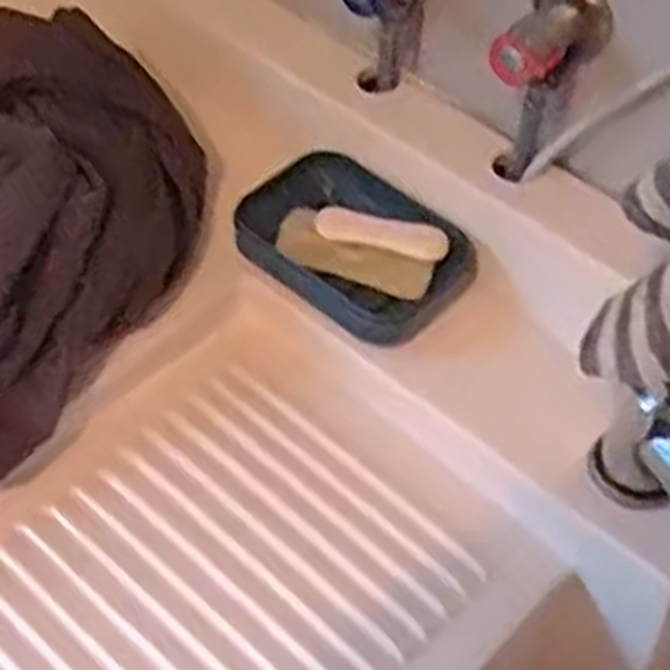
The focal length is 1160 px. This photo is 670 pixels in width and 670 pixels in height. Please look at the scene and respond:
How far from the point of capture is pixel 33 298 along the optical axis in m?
0.611

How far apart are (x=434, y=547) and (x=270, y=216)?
0.723 ft

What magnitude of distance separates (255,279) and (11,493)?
19.0cm

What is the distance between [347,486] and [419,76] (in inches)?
10.19

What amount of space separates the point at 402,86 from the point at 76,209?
22.0cm

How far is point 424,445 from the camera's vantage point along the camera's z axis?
61.3cm

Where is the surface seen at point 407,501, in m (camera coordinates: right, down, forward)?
(0.038, 0.088, 0.614)

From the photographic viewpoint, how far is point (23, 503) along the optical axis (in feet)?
1.975

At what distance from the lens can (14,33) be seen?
0.678 meters

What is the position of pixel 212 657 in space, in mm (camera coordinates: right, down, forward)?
(-63, 166, 594)

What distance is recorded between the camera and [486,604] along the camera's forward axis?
586 mm

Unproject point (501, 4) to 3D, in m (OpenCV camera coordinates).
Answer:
(0.096, -0.191, 0.679)

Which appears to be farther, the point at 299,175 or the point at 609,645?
the point at 299,175

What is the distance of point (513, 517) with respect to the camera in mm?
615

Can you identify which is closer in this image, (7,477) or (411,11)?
(7,477)

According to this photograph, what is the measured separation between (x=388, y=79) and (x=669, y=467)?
292 millimetres

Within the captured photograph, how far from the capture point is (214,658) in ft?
1.948

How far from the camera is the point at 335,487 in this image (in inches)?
24.02

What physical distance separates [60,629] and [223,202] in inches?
10.54

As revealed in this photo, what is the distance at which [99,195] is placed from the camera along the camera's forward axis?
614mm

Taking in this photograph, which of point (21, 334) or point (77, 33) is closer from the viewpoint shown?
point (21, 334)
